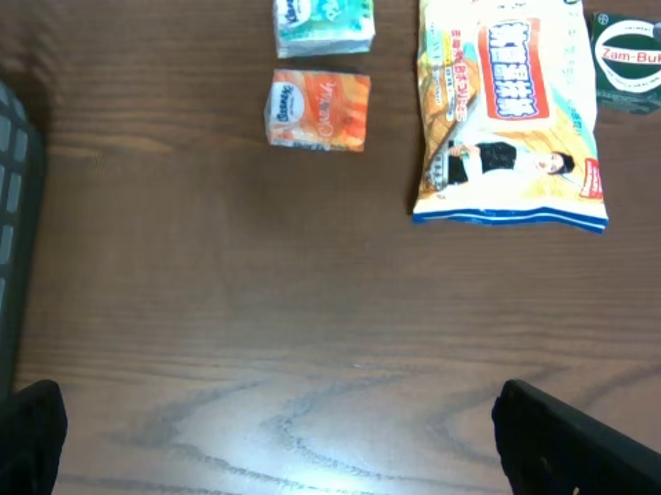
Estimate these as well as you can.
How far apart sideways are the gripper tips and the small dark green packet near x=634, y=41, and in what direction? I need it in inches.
right by 10.3 inches

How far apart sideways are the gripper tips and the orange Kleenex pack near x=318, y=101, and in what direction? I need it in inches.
right by 1.3 inches

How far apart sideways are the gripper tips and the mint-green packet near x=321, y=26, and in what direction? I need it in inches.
right by 1.4 inches

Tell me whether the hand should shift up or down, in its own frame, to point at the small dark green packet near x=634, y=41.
up

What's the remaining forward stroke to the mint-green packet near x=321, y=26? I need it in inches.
11.7 inches

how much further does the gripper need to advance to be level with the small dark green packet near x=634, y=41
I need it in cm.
28.6 centimetres

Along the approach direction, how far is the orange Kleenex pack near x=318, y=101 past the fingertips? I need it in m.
0.269 metres

